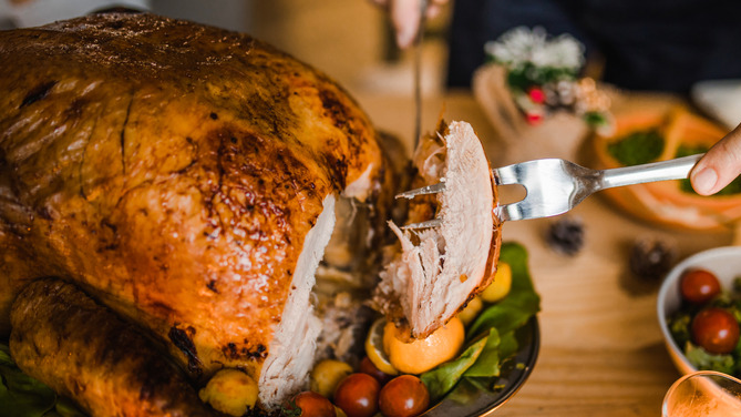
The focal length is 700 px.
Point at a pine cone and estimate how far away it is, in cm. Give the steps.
Position in the image: (652, 257)
Endpoints: (630, 265), (677, 248)
Span in pixels = sqrt((677 - 630)^2 + (265 - 248)^2) = 50 px
Physical span: about 4.2 cm
Distance from the camera = focal length * physical span / span in pixels = 700 * 4.2 / 50 = 58.8 cm
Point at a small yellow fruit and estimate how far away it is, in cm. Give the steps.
Position in the image: (422, 348)
Endpoints: (386, 353), (464, 339)
Span in pixels = sqrt((464 - 386)^2 + (353 - 339)^2) = 79 px
Physical span: about 4.8 cm
Distance from the camera = focal length * physical span / span in pixels = 700 * 4.8 / 79 = 42.5 cm
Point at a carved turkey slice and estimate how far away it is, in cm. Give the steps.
Position in the image: (449, 244)
Endpoints: (418, 337), (471, 126)
Span in pixels = sqrt((471 - 418)^2 + (337 - 126)^2) = 218 px
Physical span: about 12.0 cm
Distance from the camera = focal length * physical span / span in pixels = 700 * 12.0 / 218 = 38.5 cm
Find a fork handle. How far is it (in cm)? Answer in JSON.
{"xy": [687, 163], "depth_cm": 39.5}
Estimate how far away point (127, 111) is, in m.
0.372
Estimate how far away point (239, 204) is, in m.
0.366
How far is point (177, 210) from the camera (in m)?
0.358
